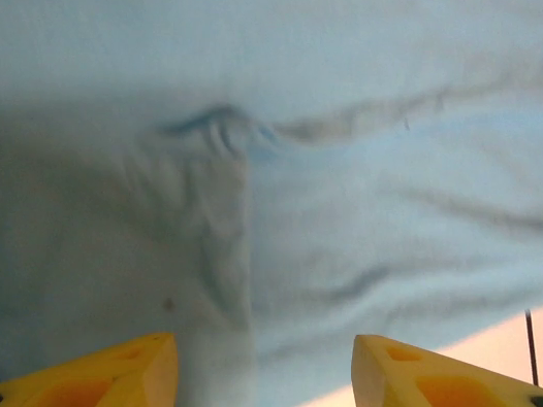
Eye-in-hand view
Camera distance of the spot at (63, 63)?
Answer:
112 mm
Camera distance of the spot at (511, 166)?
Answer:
198 mm
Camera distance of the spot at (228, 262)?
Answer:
132 mm
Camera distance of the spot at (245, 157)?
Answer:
136 mm
